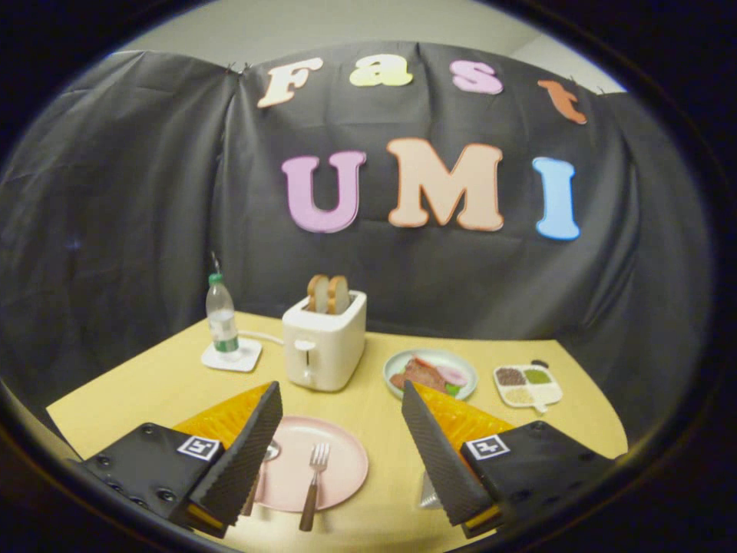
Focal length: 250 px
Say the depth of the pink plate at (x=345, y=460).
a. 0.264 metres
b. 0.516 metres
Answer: a
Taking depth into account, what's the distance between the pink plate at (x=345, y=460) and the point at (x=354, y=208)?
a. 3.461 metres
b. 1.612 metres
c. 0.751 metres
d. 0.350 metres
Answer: c
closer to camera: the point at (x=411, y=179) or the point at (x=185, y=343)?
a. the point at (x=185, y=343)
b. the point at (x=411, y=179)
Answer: a
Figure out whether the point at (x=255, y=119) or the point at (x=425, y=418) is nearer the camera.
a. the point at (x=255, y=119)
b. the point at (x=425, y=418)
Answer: b
